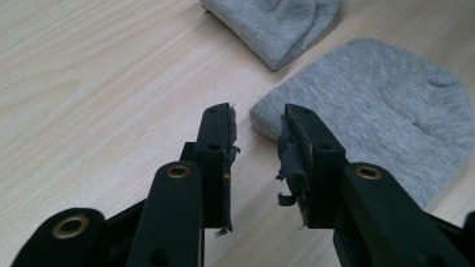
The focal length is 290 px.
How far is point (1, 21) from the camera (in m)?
0.207
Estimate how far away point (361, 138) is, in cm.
12.5
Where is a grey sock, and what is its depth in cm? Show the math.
Pixel: (389, 101)
Endpoints: (298, 75), (468, 153)
Span in the image = sqrt((468 - 298)**2 + (153 - 75)**2) = 187 px
Physical span ~ 8.2 cm
Depth = focal length * physical span / span in the image = 290 * 8.2 / 187 = 12.7 cm
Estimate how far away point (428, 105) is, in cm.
13.7
